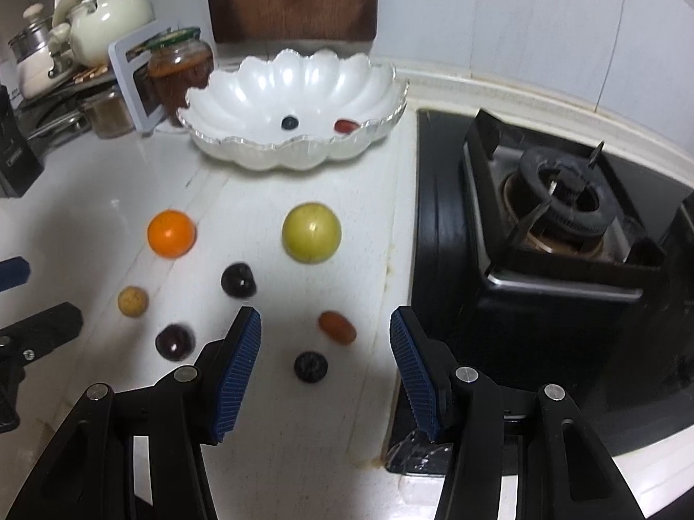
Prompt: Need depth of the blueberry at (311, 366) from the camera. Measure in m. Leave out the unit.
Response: 0.189

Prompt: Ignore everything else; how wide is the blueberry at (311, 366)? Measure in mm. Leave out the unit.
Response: 22

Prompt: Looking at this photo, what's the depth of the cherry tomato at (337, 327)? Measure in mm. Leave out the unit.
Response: 208

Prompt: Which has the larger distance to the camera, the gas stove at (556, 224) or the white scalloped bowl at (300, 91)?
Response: white scalloped bowl

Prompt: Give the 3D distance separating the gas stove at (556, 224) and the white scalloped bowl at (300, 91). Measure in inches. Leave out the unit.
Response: 15.4

